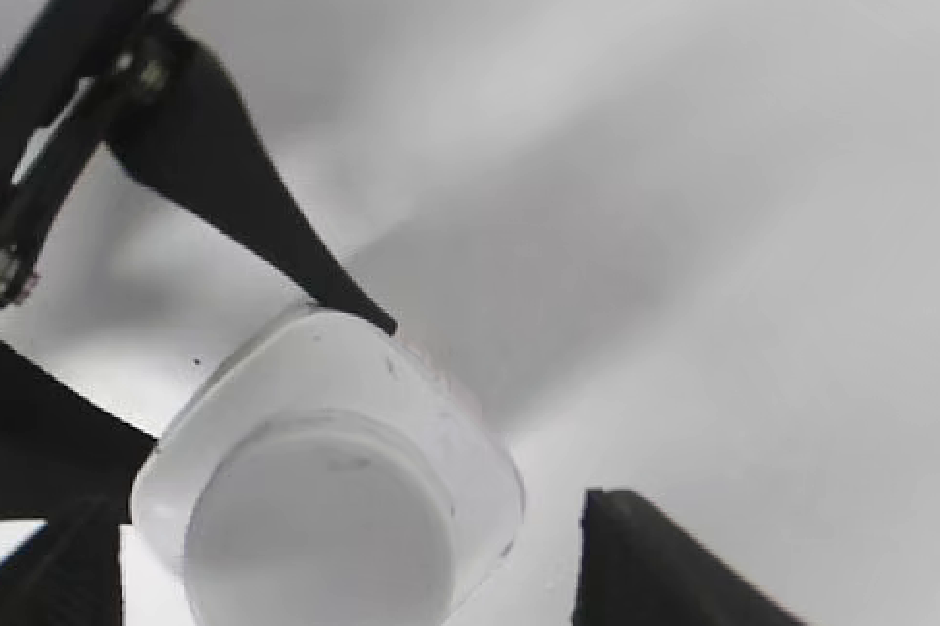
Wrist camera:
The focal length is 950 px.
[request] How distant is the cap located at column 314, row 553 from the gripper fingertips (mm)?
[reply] around 17mm
